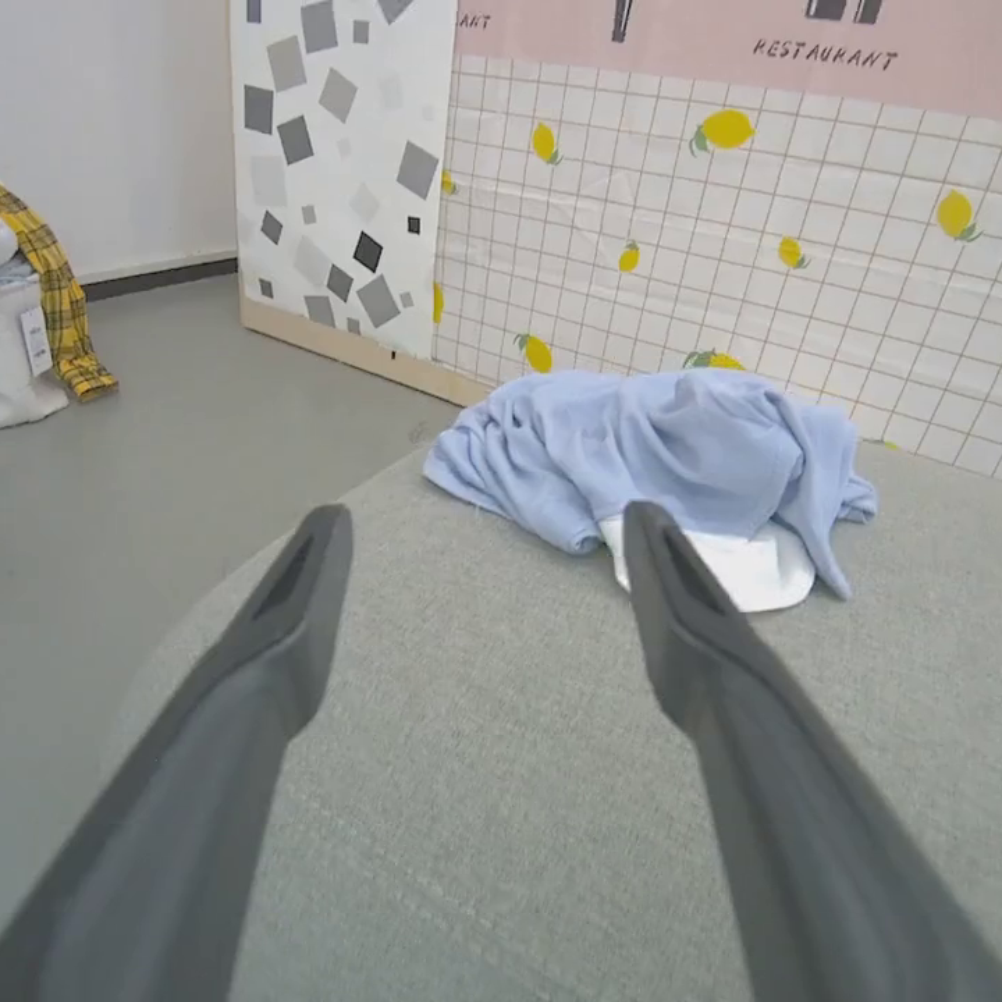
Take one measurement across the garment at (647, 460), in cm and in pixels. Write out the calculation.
Real span ≈ 27.1 cm
Edge pixels: (448, 429), (876, 497)
Apparent span = √((876 - 448)² + (497 - 429)²) = 433 px
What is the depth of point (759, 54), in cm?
89.8
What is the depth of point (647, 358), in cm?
114.1
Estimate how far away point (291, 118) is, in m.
1.343
